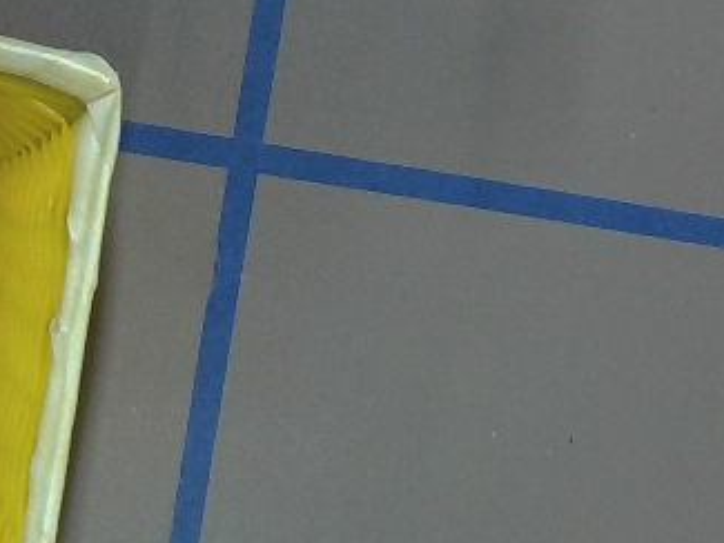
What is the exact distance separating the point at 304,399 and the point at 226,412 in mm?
26

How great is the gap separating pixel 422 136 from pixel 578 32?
0.06 m

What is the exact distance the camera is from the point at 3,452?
27.1 cm

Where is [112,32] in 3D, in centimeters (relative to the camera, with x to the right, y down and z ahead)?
(-8.0, -7.6, 32.5)

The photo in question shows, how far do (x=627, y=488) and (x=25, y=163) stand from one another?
229mm

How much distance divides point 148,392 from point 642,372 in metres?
0.17

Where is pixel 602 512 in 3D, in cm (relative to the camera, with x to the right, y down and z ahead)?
(8.3, 8.4, 36.3)

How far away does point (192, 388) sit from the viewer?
334 mm

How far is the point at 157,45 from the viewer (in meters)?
0.33

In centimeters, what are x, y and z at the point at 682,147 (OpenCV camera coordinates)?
(10.8, -4.2, 36.1)

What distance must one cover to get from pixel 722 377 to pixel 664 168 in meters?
0.08

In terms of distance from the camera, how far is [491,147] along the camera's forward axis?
349mm

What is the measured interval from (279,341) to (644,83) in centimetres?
15.1

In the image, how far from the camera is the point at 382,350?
0.34 m

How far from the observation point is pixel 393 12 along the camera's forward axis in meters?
0.34

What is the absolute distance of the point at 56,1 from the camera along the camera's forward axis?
0.32 meters

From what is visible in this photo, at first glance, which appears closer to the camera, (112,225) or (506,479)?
(112,225)

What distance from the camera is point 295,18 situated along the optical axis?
335 mm

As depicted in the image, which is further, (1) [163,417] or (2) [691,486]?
(2) [691,486]

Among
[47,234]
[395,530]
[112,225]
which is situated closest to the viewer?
[47,234]

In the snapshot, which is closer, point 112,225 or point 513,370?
point 112,225

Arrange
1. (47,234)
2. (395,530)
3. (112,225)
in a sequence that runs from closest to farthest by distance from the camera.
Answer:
1. (47,234)
2. (112,225)
3. (395,530)

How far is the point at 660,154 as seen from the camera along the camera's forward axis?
14.15 inches
